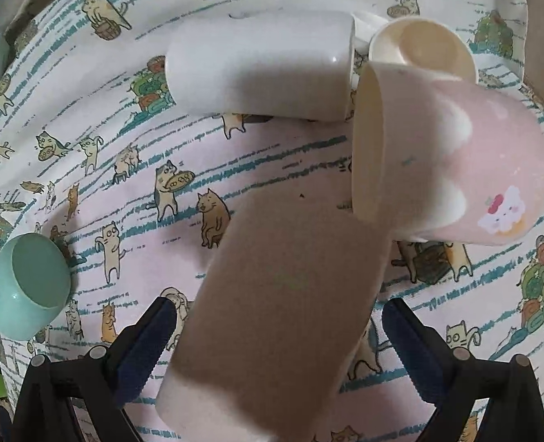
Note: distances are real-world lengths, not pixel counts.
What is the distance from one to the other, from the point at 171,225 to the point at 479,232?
0.603 ft

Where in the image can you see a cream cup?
(422, 50)

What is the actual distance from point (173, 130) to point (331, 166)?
0.454ft

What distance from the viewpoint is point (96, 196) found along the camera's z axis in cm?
20.2

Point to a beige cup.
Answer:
[279, 319]

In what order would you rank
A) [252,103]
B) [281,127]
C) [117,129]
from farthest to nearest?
[117,129] → [281,127] → [252,103]

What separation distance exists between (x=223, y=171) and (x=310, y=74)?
9.0 centimetres

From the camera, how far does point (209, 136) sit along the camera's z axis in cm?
18.6

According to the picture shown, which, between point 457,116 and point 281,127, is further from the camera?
point 281,127

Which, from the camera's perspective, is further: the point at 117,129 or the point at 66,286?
the point at 117,129

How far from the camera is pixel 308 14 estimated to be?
10.6cm

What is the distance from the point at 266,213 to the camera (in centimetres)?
9.5

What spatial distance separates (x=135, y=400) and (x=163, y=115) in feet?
0.82

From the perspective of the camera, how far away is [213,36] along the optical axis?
116mm

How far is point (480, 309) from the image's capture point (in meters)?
0.11

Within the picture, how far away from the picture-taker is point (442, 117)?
0.212ft

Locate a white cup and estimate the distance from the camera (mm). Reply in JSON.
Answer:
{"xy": [259, 70], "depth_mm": 123}

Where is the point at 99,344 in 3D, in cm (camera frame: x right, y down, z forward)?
(-14.8, 10.3, 15.7)

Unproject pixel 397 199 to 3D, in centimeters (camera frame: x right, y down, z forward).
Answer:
(4.3, -0.8, 7.9)

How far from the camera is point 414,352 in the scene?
0.240 feet

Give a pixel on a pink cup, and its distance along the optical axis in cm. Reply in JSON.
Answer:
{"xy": [451, 168], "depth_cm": 6.8}
